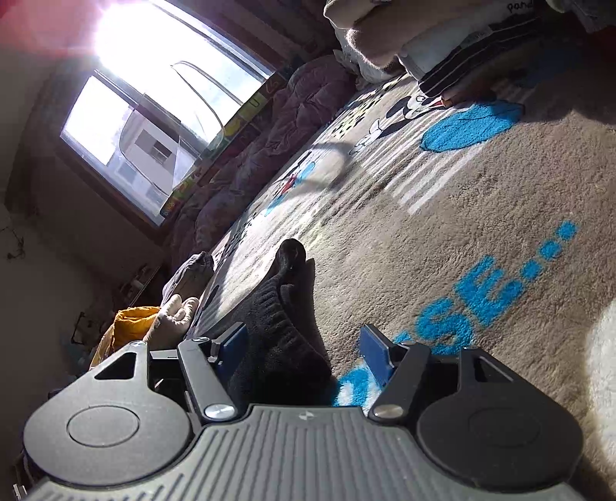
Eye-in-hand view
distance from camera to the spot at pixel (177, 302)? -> It's roughly 633 mm from the lens.
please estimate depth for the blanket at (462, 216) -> Approximately 142 mm.
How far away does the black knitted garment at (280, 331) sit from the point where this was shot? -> Roughly 152 mm.
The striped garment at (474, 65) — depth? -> Approximately 211 mm.
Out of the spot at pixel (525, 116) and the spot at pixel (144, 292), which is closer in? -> The spot at pixel (525, 116) is nearer.
